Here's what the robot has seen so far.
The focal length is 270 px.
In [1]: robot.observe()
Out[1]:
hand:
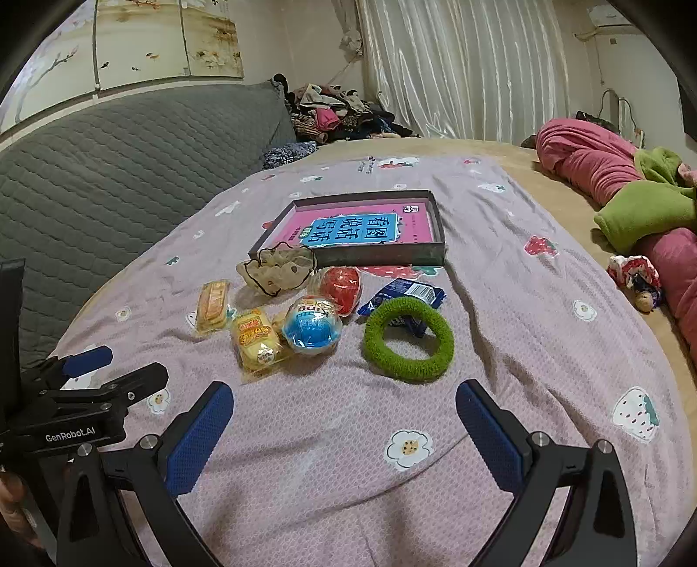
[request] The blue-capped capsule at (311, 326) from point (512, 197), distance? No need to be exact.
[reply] 22 inches
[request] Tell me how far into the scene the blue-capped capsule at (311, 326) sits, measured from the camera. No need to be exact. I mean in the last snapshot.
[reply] 9 inches
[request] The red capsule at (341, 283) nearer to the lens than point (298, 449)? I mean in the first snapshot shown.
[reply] no
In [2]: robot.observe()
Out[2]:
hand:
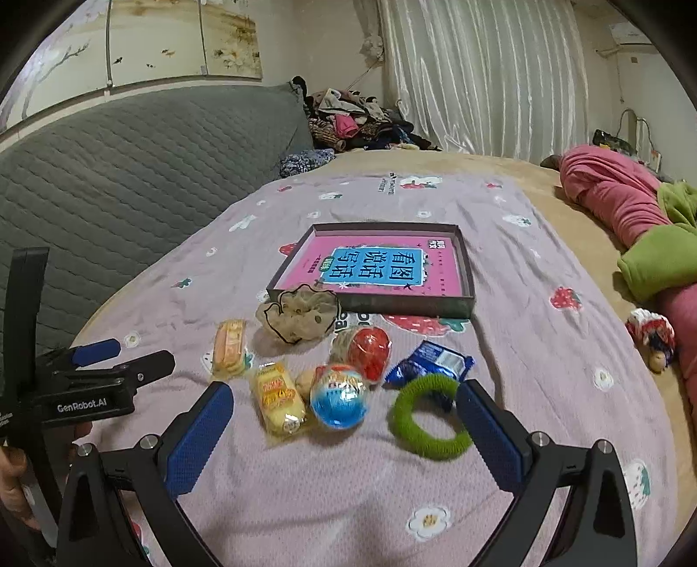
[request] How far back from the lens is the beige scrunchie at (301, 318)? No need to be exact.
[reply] 13 inches
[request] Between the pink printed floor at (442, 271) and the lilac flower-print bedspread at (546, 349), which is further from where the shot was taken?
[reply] the pink printed floor
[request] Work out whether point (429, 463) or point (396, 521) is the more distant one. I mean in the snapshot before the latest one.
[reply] point (429, 463)
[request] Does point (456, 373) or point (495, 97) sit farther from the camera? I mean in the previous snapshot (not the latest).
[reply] point (495, 97)
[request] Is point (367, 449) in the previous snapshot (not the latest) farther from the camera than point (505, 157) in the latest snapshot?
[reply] no
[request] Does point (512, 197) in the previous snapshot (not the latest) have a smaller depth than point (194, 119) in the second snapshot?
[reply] yes
